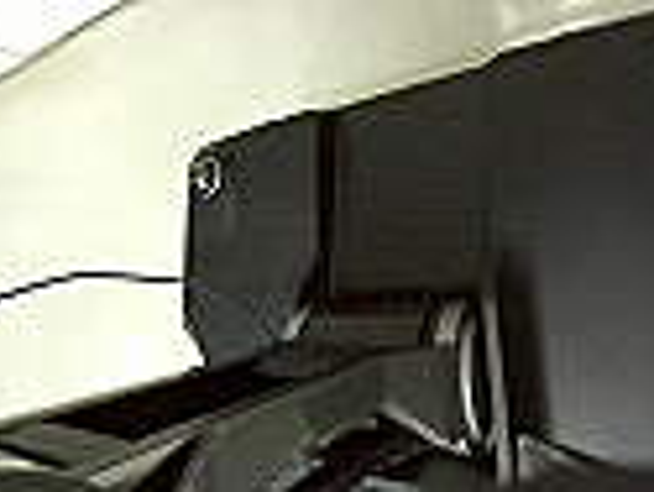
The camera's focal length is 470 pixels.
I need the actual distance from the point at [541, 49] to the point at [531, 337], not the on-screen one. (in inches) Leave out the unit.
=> 10.2
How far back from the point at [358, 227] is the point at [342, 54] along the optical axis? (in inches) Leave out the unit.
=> 11.2
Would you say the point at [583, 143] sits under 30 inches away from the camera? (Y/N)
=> Y
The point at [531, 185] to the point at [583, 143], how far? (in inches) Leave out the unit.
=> 2.1
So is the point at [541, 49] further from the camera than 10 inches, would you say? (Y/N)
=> Y
